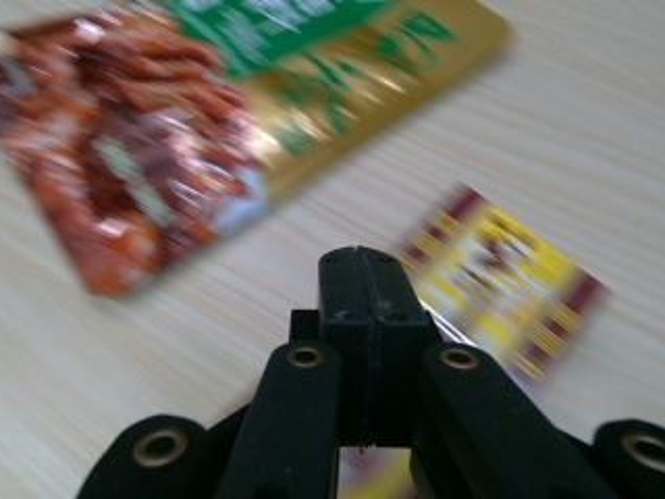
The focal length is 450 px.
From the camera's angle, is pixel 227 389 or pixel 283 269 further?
pixel 283 269

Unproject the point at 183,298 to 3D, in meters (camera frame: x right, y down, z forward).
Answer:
(-0.055, 0.018, 0.164)

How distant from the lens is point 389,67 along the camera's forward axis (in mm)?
220

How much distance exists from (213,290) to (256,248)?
0.02 m

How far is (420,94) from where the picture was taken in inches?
8.43

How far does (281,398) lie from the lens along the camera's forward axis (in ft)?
0.20

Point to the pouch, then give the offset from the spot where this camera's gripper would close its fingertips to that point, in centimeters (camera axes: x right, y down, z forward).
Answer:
[181, 136], offset (-6.7, -5.4, 7.5)

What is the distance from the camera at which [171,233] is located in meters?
0.17

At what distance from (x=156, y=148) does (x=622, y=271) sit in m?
0.19

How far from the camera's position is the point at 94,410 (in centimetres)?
14.5

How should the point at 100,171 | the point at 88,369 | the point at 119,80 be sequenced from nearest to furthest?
the point at 88,369 → the point at 100,171 → the point at 119,80

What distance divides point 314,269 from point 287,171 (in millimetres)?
45

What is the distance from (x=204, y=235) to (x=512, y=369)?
0.399 ft

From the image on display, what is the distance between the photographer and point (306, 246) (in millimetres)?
177

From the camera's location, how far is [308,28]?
8.90 inches

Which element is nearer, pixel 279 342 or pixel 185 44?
pixel 279 342

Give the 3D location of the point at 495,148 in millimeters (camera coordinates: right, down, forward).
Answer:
(73, -45, 207)

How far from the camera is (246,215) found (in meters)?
0.18
